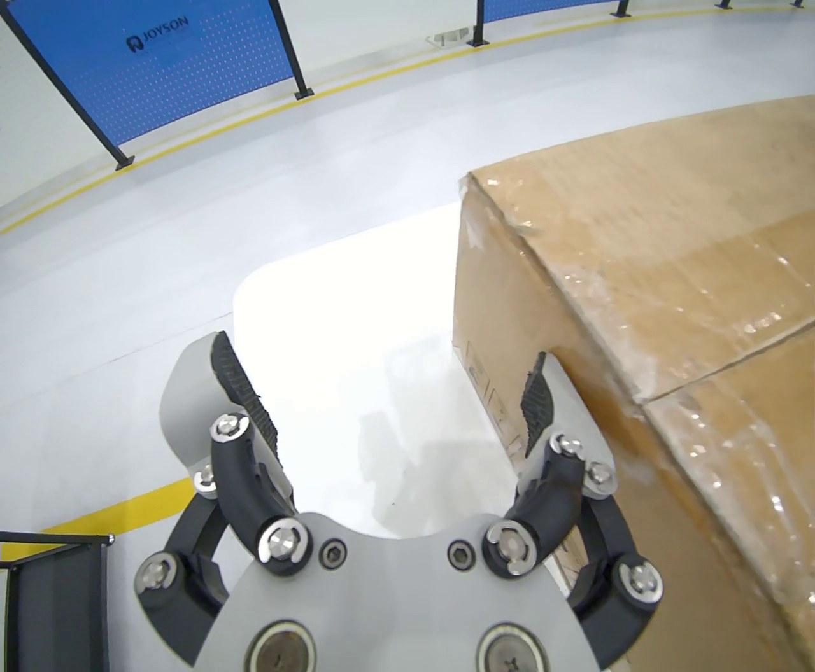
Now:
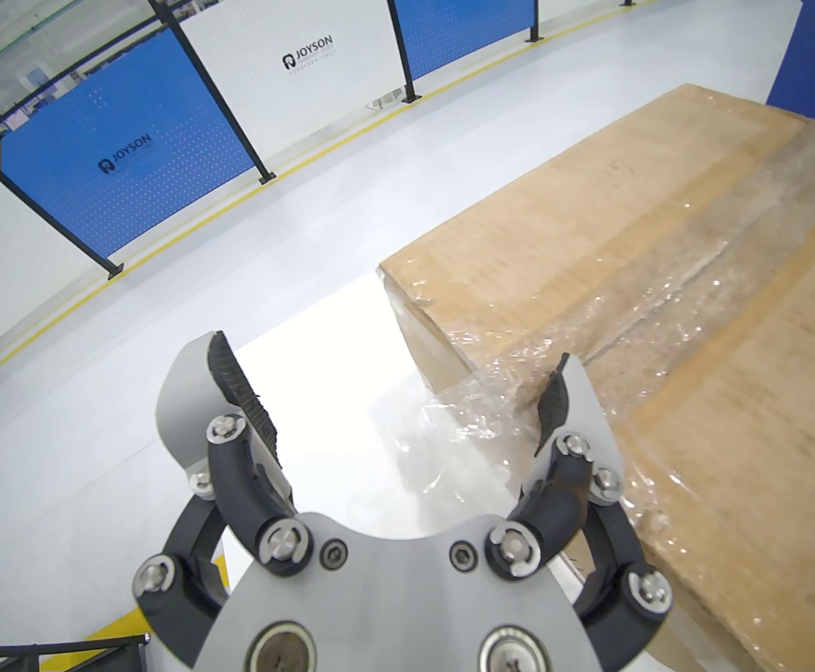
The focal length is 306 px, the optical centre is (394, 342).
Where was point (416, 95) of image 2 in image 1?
[484, 40]
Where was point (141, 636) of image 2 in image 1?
[105, 537]
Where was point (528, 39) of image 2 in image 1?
[615, 13]
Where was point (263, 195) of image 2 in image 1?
[297, 111]
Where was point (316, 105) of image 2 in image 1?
[375, 24]
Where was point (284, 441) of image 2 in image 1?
[326, 372]
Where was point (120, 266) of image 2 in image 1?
[130, 158]
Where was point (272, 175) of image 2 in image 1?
[310, 92]
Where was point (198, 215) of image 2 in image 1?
[223, 119]
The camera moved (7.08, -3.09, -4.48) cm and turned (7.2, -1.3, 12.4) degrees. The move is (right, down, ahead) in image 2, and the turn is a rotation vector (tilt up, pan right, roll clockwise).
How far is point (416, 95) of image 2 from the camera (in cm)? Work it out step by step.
Same point in image 1: (484, 40)
Lens distortion: too large to triangulate
Estimated depth ≈ 255.9 cm
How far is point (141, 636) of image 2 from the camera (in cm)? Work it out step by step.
Same point in image 1: (105, 537)
Lens distortion: too large to triangulate
Estimated depth ≈ 81.1 cm
